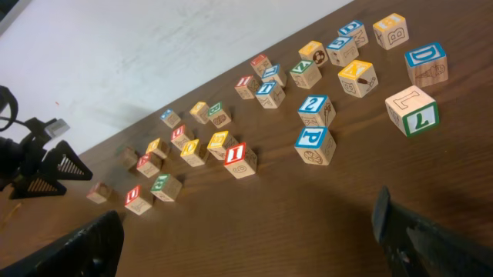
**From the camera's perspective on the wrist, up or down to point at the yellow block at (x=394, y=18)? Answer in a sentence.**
In the wrist camera frame, the gripper points at the yellow block at (x=394, y=18) by going up.

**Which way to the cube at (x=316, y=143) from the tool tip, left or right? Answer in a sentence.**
Compared with the jaws, the cube at (x=316, y=143) is off to the right.

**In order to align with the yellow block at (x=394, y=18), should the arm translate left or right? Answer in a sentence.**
To bring the tool in line with the yellow block at (x=394, y=18), nudge it right.

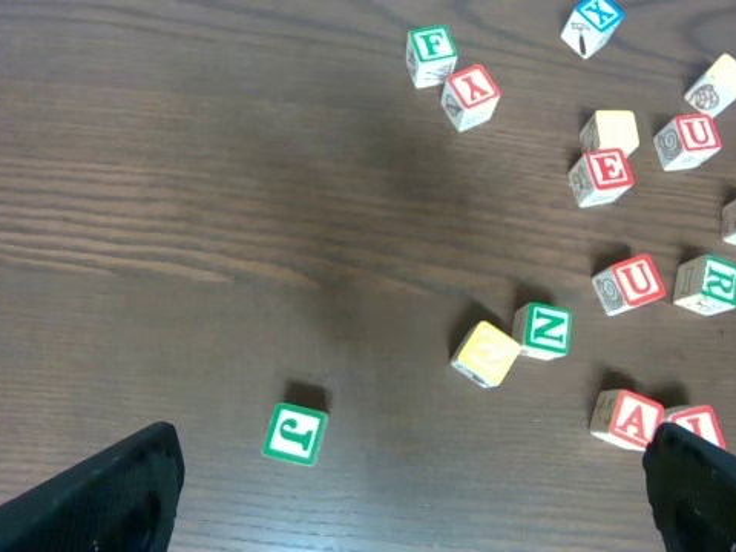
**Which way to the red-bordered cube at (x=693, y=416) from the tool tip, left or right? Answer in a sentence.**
Compared with the jaws, the red-bordered cube at (x=693, y=416) is off to the right.

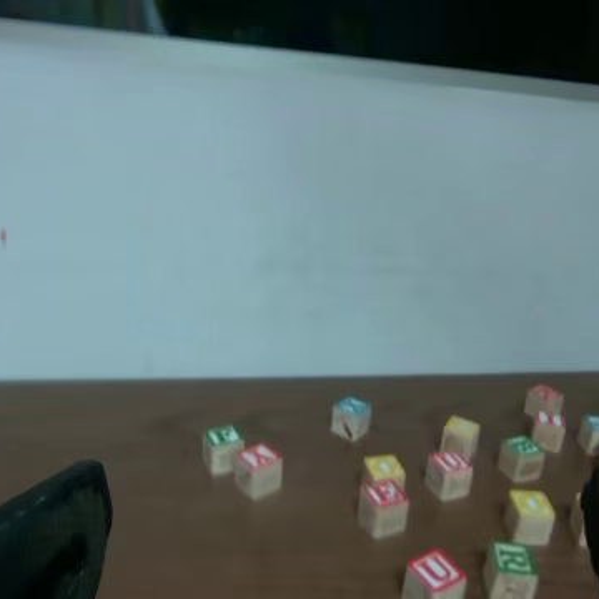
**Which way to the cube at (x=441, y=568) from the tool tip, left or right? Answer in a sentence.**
Compared with the jaws, the cube at (x=441, y=568) is off to the right.

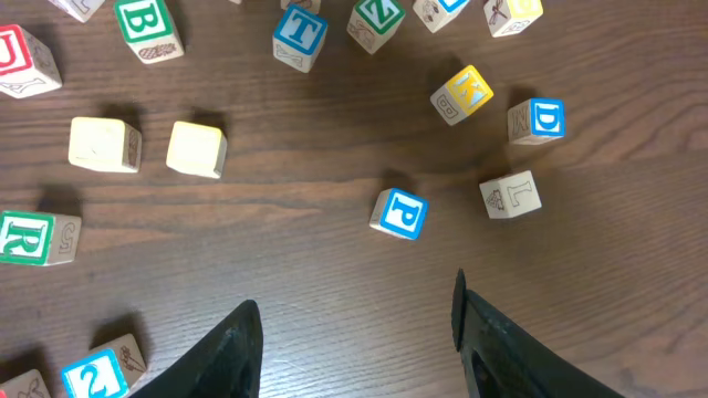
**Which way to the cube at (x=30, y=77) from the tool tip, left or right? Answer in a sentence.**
Compared with the jaws, the cube at (x=30, y=77) is off to the left.

